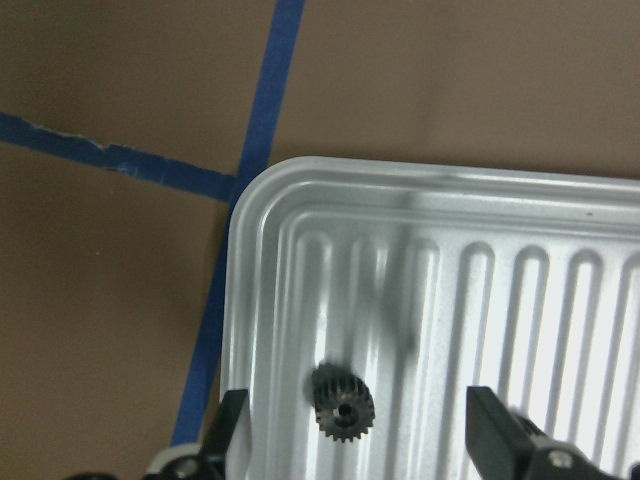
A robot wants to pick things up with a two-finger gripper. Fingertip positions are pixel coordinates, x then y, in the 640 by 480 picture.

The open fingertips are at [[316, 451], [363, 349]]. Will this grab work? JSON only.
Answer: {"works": true}

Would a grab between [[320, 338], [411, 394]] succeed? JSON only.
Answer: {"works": false, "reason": "slips"}

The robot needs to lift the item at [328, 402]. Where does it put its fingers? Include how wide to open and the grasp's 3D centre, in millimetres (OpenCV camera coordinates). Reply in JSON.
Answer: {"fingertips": [[285, 407], [400, 397]], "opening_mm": 43, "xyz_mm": [6, 62, 174]}

